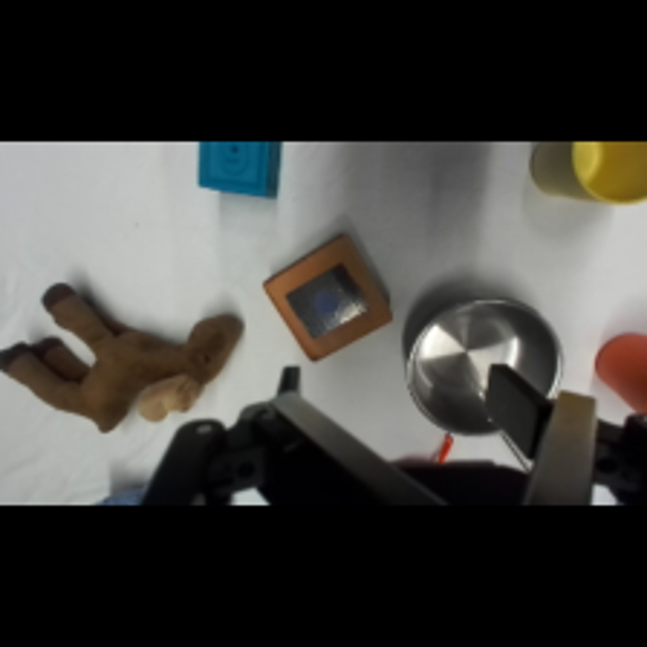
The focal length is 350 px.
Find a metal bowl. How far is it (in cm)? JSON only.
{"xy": [449, 371], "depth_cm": 35.5}
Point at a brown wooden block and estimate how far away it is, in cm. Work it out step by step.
Location: (365, 307)
Opposite edges: (305, 260), (353, 342)
Span in pixels = √((353 − 305)² + (342 − 260)²) = 95 px
Physical span ≈ 8.6 cm
Distance from the camera = focal length × physical span / span in pixels = 350 × 8.6 / 95 = 31.7 cm
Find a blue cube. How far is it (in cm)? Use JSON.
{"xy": [229, 166], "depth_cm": 27.9}
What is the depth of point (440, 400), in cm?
34.6
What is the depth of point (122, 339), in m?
0.34
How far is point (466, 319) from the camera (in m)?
0.34
